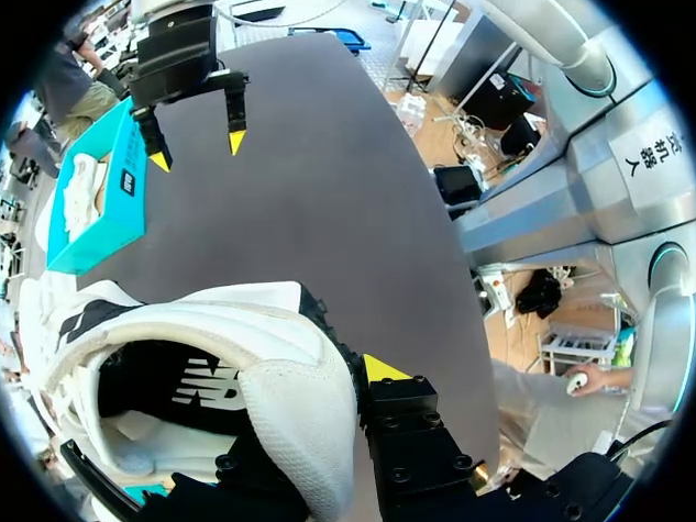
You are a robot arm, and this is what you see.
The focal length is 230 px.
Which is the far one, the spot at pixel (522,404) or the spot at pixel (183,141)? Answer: The spot at pixel (522,404)
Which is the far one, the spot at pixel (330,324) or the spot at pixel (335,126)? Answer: The spot at pixel (335,126)
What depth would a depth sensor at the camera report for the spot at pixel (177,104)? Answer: 0.417 meters
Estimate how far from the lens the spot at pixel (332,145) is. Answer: 0.456 meters
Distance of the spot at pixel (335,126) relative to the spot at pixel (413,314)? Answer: 0.438 meters
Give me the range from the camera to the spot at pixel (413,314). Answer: 0.423 meters
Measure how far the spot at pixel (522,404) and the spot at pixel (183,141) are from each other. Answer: 1.292 meters
